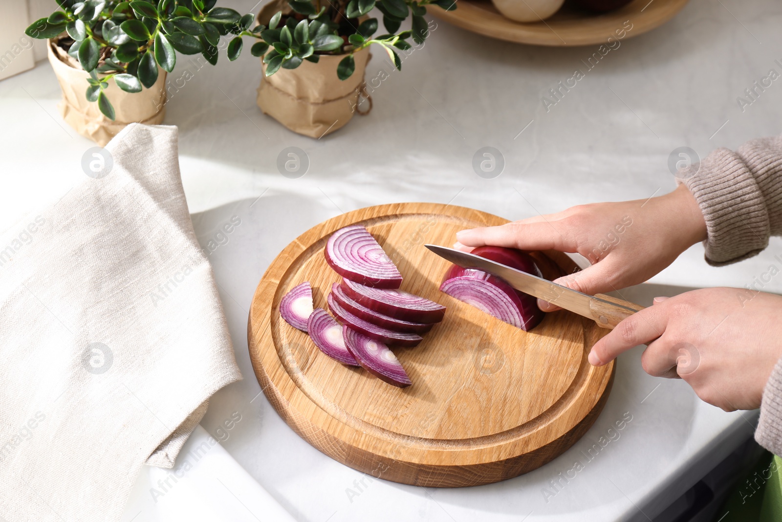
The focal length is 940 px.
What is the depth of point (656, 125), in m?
0.947
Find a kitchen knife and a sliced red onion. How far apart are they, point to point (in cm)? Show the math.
Kitchen knife: at (547, 289), depth ≈ 68.7 cm
Sliced red onion: at (395, 303), depth ≈ 69.4 cm
Offset across the image ≈ 11.2 cm
Depth offset = 69.4 − 68.7 = 0.7 cm
Straight-line distance = √(offset across the image² + depth offset²) = √(11.2² + 0.7²) = 11.2 cm
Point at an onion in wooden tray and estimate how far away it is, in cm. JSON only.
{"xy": [496, 288], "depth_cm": 70.9}
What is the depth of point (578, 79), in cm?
99.0
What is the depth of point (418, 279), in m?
0.747
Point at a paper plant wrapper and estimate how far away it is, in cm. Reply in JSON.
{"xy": [118, 98], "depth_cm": 79.4}
